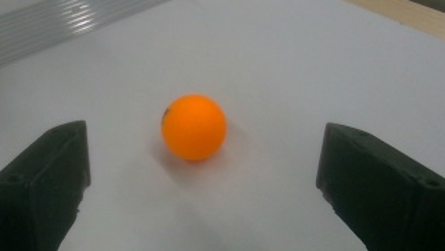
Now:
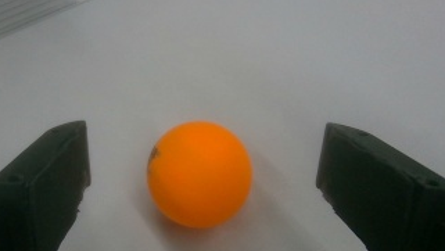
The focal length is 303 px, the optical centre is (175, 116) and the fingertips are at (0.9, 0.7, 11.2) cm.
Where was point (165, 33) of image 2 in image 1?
[168, 49]
